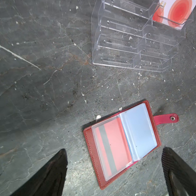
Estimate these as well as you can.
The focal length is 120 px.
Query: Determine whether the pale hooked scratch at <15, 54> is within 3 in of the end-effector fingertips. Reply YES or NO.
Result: NO
